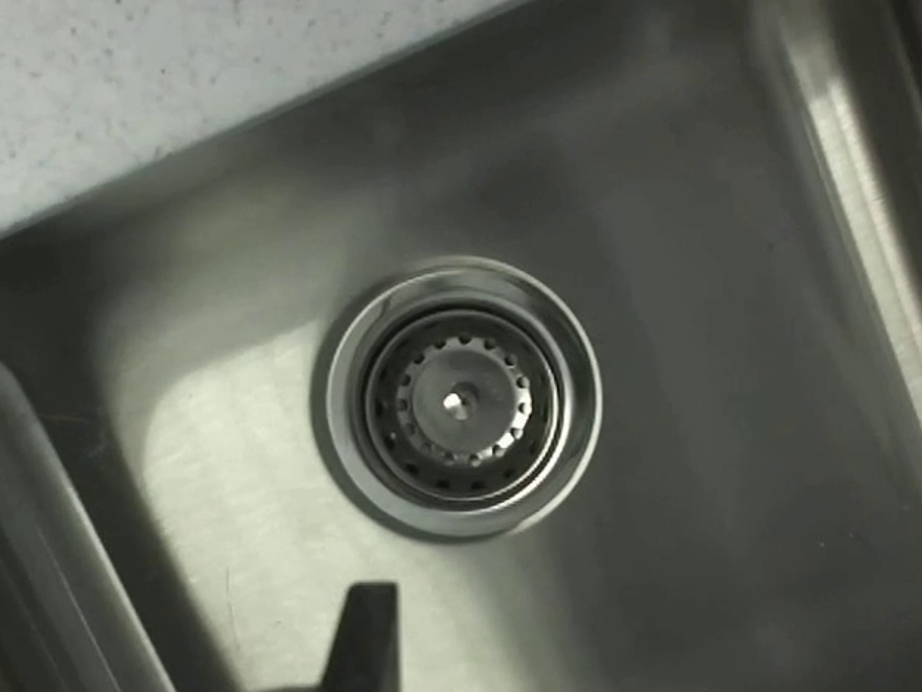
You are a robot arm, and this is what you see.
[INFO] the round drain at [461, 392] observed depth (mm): 472
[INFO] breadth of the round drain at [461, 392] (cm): 12.1
